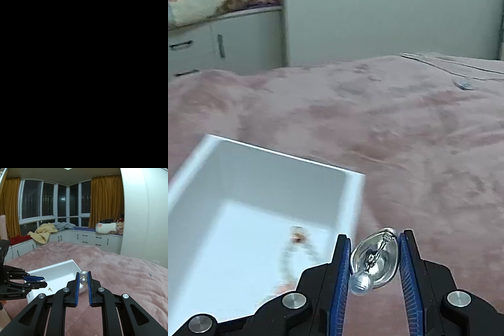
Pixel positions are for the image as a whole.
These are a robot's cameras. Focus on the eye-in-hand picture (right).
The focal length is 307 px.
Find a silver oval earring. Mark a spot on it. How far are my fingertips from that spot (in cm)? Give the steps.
Where the fingertips would meet: at (369, 245), depth: about 13.1 cm
Silver oval earring: at (373, 261), depth: about 11.5 cm
Ahead = object depth - fingertip depth = 11.5 - 13.1 = -1.6 cm
Right of the fingertips: about 0.2 cm
Down from the fingertips: about 0.2 cm
Distance = sqrt(ahead^2 + right^2 + down^2) = sqrt((-1.6)^2 + 0.2^2 + 0.2^2) = 1.6 cm
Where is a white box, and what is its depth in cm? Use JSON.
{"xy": [202, 201], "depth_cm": 30.5}
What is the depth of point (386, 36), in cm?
134.9
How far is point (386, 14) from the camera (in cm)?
128.2
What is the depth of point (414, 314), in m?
0.078
